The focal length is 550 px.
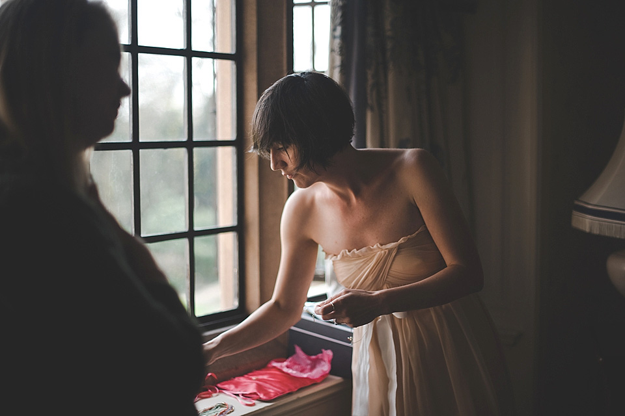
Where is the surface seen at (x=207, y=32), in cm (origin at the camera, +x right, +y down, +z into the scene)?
(-39, -65, 203)

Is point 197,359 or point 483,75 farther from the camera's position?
point 483,75

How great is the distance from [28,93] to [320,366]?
153 centimetres

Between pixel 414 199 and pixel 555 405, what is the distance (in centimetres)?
163

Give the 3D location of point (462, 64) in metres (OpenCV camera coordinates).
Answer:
(0.67, -0.64, 2.47)

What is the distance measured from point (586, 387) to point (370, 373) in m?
1.61

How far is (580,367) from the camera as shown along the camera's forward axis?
261 cm

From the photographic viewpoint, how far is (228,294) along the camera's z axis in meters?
2.21

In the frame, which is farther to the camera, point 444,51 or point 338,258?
point 444,51

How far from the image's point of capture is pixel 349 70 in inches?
81.0

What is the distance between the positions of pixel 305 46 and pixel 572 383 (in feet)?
6.48

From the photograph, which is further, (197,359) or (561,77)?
(561,77)

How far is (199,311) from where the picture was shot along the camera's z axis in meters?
2.10

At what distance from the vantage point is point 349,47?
6.76 feet

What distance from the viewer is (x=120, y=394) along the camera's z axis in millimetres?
653

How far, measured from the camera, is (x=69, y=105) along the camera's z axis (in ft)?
2.31

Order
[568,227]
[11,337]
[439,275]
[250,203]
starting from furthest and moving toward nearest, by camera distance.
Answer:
[568,227] > [250,203] > [439,275] > [11,337]

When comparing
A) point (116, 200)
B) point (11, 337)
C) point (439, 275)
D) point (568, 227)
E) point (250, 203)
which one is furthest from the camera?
point (568, 227)

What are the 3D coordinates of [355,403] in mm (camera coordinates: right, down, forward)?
(128, 589, 1660)

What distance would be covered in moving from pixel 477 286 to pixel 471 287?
0.08ft

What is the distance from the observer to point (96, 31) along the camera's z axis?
0.74m

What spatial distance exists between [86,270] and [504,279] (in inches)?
86.6

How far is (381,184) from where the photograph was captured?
1.56 meters
